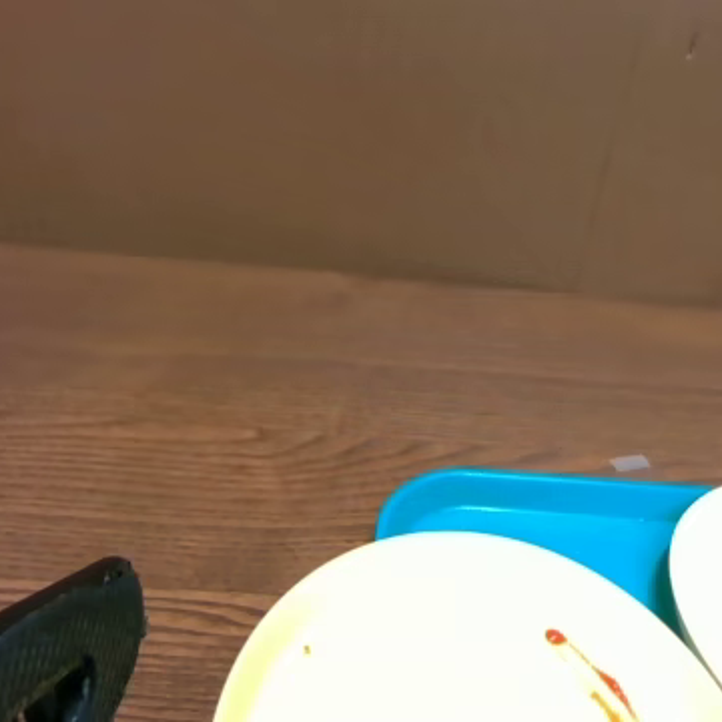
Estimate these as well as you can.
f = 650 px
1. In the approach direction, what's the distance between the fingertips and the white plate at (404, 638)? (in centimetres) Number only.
11.9
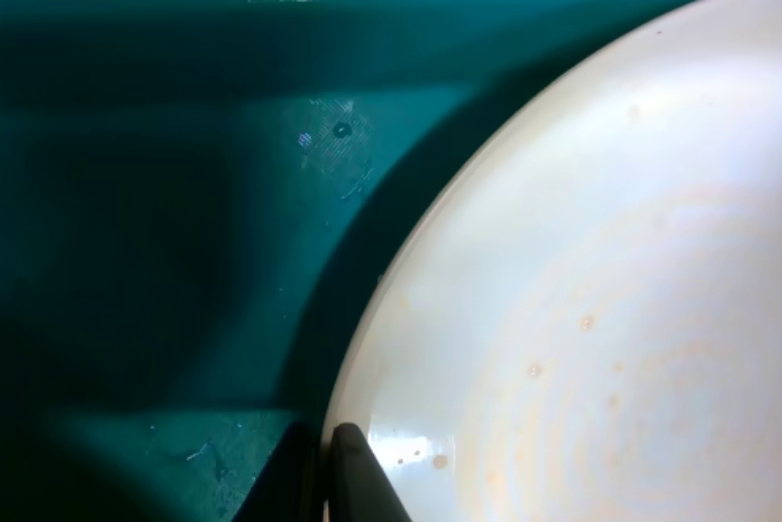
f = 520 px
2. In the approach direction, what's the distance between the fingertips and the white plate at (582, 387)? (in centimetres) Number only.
2.3
